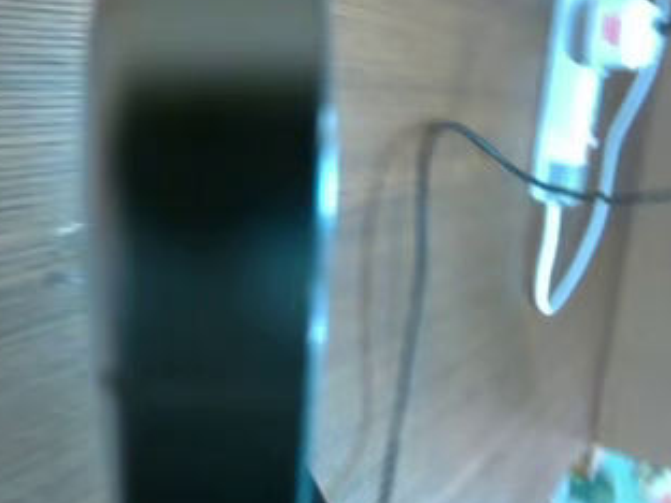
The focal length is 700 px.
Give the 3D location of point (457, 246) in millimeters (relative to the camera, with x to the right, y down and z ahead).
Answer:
(72, -4, 444)

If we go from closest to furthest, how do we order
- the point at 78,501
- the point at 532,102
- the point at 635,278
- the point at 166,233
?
the point at 166,233 < the point at 78,501 < the point at 532,102 < the point at 635,278

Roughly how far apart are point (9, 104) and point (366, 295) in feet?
0.724

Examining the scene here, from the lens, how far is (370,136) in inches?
12.98

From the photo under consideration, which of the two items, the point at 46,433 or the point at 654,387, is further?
the point at 654,387

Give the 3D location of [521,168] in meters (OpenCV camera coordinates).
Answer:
(0.130, -0.060, 0.522)

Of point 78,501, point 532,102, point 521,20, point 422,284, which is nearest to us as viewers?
point 78,501

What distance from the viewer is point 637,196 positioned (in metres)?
0.893

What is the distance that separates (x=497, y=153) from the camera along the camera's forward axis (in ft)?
1.556

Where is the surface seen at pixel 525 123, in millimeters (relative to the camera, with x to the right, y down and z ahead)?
(130, -90, 508)

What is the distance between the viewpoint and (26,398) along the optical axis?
0.191 meters

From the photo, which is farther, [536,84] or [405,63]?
[536,84]

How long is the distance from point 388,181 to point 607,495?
230.6 centimetres

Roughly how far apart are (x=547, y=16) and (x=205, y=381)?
1.677 feet

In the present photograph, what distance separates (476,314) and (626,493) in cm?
210.9

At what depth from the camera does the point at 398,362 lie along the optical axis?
406 millimetres

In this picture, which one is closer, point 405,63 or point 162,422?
point 162,422

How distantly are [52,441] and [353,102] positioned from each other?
0.618ft

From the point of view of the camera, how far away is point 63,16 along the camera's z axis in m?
0.176

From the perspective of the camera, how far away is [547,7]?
0.501 metres

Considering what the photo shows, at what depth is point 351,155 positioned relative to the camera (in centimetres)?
31.8

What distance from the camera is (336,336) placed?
13.32 inches

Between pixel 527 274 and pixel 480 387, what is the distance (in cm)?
10.4
